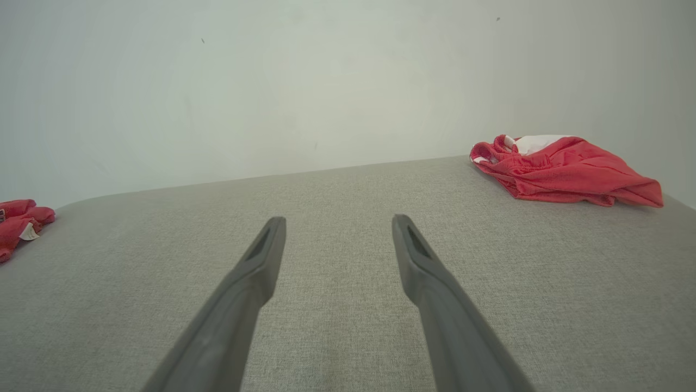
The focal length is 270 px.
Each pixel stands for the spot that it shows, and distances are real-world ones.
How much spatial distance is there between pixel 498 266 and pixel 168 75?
0.721m

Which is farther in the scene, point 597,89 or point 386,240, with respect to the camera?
point 597,89

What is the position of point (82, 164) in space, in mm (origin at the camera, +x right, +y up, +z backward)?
(-719, 141, -687)

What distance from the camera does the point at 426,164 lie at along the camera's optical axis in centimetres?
43.6

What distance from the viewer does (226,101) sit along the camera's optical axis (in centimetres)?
58.8

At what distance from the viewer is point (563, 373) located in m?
0.152

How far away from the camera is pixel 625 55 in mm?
488

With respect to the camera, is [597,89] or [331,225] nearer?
[331,225]

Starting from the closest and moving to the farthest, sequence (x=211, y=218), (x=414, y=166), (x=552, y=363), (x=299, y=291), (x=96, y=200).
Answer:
1. (x=552, y=363)
2. (x=299, y=291)
3. (x=211, y=218)
4. (x=414, y=166)
5. (x=96, y=200)

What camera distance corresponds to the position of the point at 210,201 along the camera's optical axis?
1.313ft

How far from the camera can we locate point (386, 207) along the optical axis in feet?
1.038

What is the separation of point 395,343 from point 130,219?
41.5 centimetres

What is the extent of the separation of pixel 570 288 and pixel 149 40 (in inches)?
31.67

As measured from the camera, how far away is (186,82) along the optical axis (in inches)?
22.61

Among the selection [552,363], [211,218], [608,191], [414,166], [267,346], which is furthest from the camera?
[414,166]

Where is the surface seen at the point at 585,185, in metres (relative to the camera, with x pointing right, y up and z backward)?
(0.246, 0.031, -0.266)

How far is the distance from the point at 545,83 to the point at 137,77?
878 mm

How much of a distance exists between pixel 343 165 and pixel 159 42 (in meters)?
0.468

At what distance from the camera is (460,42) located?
1.662 ft

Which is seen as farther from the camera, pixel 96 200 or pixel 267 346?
pixel 96 200

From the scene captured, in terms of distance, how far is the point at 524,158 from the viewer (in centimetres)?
28.8

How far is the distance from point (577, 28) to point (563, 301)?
0.579 m

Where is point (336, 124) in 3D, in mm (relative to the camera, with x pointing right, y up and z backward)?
(-26, 206, -598)
